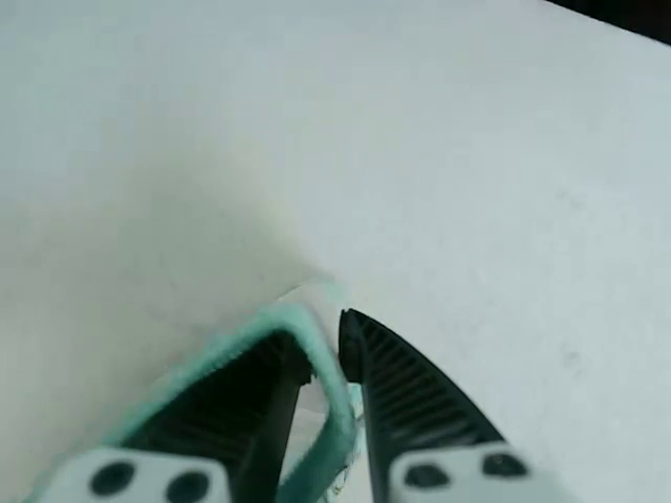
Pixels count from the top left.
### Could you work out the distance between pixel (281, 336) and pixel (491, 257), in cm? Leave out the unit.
21

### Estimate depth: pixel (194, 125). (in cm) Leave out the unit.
31

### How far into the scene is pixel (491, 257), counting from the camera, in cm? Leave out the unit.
30

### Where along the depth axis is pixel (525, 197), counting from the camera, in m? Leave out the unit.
0.31

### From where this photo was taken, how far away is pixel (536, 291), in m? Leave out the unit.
0.30

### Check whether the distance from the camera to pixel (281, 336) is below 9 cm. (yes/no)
No

